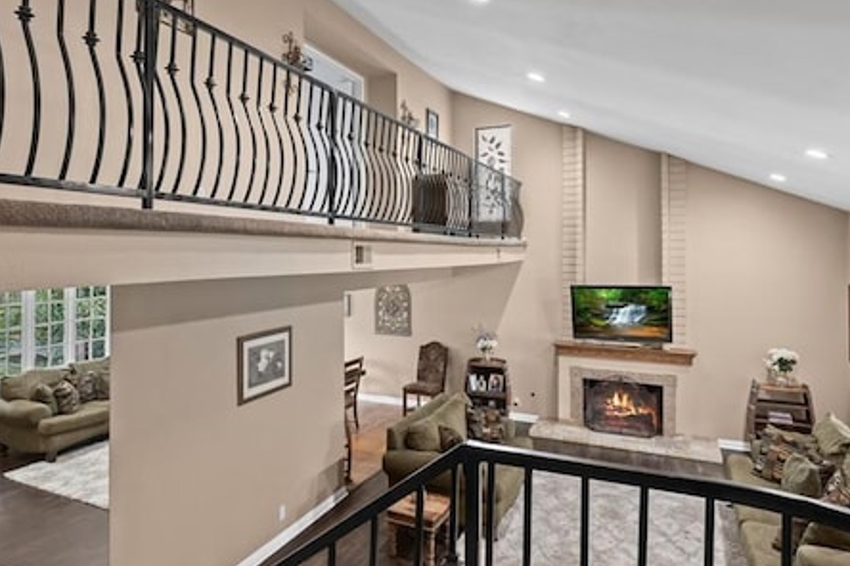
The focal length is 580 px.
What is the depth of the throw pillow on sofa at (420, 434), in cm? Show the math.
Edges: (404, 435), (439, 434)
Real size ≈ 30.5 cm
Apparent size = √((439 − 404)² + (435 − 434)²) = 35 px
Distance from the camera = focal length × real size ÷ apparent size = 580 × 30.5 ÷ 35 = 505.4 cm
